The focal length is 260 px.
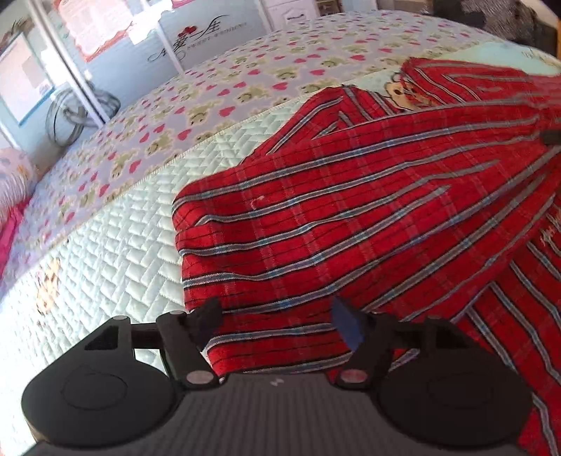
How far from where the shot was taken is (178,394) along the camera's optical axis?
0.052 m

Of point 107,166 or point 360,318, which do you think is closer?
point 360,318

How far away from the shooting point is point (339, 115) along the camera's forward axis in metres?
0.230

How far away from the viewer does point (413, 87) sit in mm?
246

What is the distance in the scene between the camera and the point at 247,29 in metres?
1.303

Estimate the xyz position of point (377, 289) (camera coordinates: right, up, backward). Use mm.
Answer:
(59, -31, -141)

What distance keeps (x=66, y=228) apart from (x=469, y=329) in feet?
1.797

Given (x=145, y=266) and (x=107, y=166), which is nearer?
(x=145, y=266)

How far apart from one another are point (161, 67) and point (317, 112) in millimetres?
1687

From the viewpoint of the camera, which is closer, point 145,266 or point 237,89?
point 145,266

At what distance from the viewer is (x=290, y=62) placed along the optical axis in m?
0.444

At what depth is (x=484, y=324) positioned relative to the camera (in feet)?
0.357

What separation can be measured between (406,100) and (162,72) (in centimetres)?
171.6

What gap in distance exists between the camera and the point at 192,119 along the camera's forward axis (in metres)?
0.404

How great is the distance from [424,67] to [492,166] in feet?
0.640

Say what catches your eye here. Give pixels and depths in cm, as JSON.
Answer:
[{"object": "pale green quilted bedspread", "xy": [116, 252], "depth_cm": 23.4}, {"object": "red plaid shirt", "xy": [351, 217], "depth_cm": 16.9}]

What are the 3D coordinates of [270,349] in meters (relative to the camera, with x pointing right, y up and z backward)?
(-0.003, -0.061, -0.130)

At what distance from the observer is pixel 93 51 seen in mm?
1072
